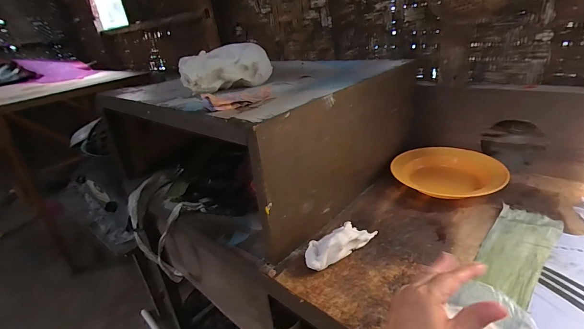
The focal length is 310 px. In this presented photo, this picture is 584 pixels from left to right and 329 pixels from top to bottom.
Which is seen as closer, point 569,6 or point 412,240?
point 412,240

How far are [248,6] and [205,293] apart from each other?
1.06 metres

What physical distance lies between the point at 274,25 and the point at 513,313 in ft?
3.79

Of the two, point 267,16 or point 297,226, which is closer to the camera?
point 297,226

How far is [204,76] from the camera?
589mm

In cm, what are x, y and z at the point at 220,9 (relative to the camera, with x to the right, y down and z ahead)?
(-28.8, -62.6, 125.6)

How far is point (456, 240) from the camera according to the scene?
51.5 centimetres

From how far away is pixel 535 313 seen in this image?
0.38 metres

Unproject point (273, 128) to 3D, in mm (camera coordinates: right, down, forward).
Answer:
(-26, -48, 421)

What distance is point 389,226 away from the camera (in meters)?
0.56

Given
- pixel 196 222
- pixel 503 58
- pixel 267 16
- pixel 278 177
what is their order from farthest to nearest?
pixel 267 16 > pixel 503 58 > pixel 196 222 > pixel 278 177

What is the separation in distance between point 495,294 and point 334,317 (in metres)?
0.20

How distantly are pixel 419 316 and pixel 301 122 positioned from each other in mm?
288

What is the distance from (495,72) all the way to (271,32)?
791 mm

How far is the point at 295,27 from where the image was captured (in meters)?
1.15

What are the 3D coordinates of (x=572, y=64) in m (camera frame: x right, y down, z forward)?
(0.643, -0.228, 0.712)

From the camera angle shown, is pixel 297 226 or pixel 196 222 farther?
pixel 196 222

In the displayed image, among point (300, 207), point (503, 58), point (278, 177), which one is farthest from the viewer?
point (503, 58)

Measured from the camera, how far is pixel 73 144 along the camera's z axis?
4.130ft

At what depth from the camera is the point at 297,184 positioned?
0.49 metres

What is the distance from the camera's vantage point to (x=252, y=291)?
1.950 ft

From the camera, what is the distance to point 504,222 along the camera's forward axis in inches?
20.99

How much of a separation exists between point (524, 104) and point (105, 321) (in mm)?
1718
